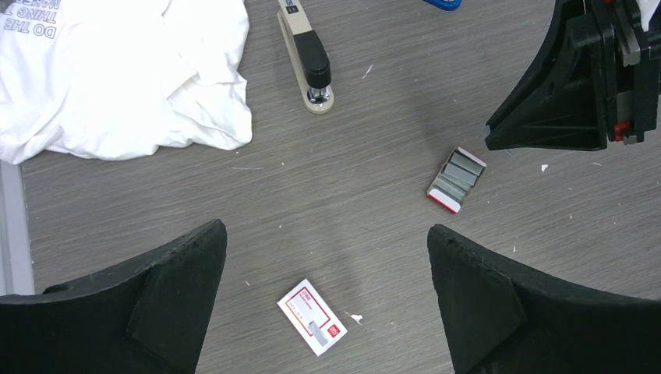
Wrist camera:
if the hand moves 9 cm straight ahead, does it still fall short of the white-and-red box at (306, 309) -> No
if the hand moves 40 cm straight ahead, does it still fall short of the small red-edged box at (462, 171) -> No
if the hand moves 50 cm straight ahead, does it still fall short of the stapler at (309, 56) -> No
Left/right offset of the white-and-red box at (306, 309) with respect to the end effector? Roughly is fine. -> 2 cm to the left
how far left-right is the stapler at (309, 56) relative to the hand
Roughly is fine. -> 2 cm to the left
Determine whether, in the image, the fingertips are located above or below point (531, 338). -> Above
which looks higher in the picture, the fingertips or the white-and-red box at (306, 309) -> The fingertips
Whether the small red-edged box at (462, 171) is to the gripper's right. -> Yes
